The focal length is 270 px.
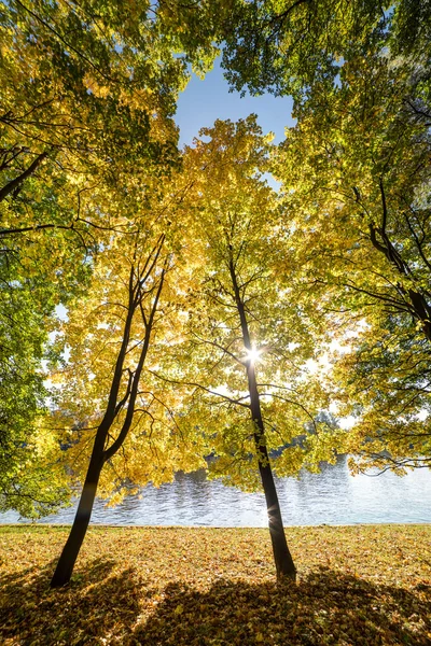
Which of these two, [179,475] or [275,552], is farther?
[179,475]

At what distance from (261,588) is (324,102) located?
1081 cm

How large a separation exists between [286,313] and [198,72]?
5.89 meters

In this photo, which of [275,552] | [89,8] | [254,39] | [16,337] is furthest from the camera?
[16,337]

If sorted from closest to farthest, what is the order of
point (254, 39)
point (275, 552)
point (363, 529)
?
point (254, 39) < point (275, 552) < point (363, 529)

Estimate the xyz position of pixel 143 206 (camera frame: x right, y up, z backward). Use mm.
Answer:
(-1340, 2186, -5066)

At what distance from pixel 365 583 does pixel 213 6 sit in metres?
11.9

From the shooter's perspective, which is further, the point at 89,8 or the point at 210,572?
the point at 210,572

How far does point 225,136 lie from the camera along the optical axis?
24.9 ft

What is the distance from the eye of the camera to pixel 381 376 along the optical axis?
8.73 m

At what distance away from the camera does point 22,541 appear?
39.1 ft

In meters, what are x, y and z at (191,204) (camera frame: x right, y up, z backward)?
(-0.67, 3.31, -7.54)

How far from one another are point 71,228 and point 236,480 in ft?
22.5

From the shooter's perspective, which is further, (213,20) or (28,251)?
(28,251)

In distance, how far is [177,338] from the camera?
30.7 feet

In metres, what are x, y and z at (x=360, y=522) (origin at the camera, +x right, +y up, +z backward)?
(9.41, -12.98, -17.59)

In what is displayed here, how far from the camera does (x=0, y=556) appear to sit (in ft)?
31.3

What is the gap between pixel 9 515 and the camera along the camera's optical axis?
23734mm

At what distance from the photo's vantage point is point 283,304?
27.5ft

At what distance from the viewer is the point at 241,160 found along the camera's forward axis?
7766 mm

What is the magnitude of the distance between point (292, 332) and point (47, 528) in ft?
56.3

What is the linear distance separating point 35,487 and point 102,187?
26.9 ft

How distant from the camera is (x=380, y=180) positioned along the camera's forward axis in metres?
6.05
